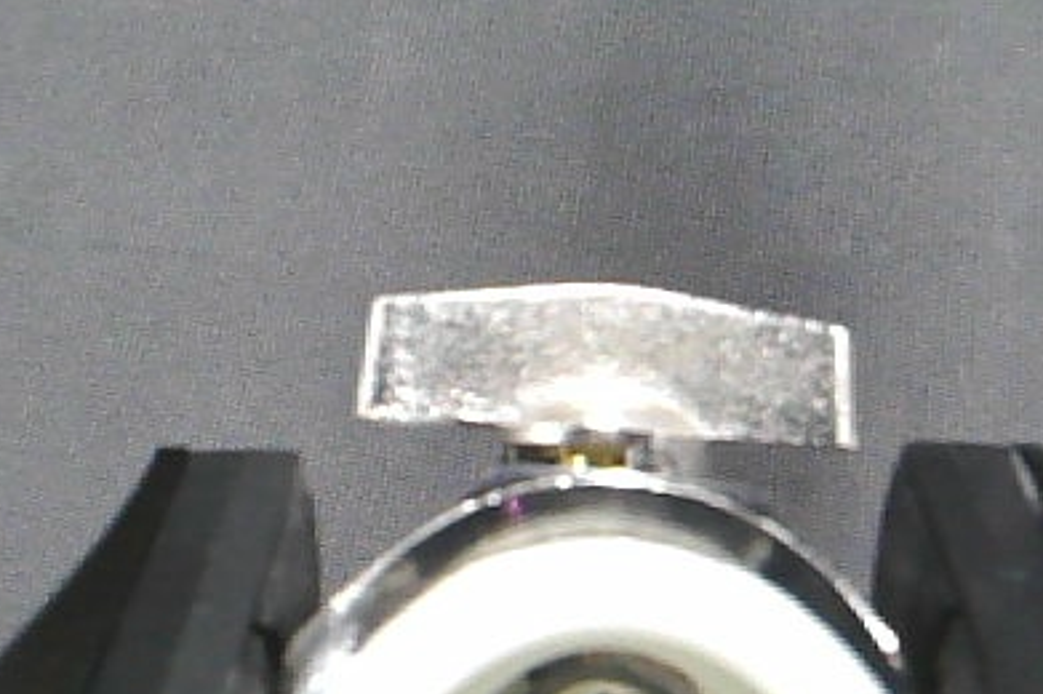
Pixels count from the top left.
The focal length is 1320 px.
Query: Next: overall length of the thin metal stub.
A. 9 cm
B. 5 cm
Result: B
